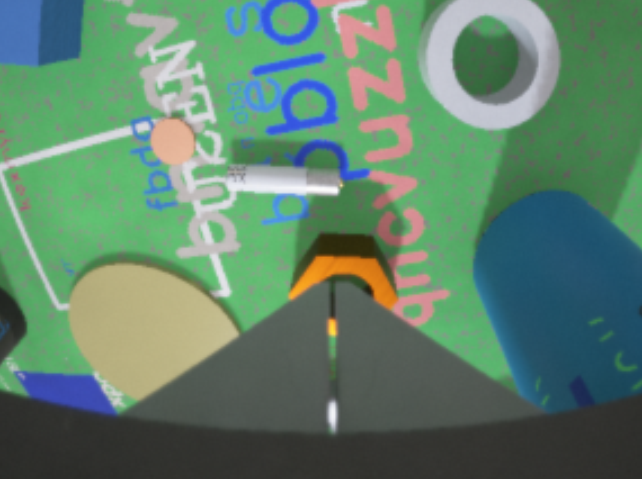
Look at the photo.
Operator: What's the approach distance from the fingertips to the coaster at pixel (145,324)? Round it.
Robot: For the fingertips to be even with the coaster at pixel (145,324), the arm must advance 8 centimetres.
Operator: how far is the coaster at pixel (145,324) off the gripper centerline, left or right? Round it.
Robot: The left/right gap between the gripper fingers and the coaster at pixel (145,324) measures 9 centimetres to the left.
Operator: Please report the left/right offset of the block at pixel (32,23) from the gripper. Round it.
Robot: Lining my fingers up with the block at pixel (32,23) takes a sideways move of 11 centimetres to the left.
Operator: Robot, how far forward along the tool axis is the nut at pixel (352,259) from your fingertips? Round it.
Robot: The fingertips would come level with the nut at pixel (352,259) after a forward move of 6 centimetres.
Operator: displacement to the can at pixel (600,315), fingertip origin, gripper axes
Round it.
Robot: To land the fingertips on the can at pixel (600,315), translate the gripper 7 centimetres to the right, 1 centimetre down and 0 centimetres back.
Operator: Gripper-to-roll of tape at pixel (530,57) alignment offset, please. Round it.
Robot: Centering the claw on the roll of tape at pixel (530,57) means moving it 7 centimetres to the right and 5 centimetres up.
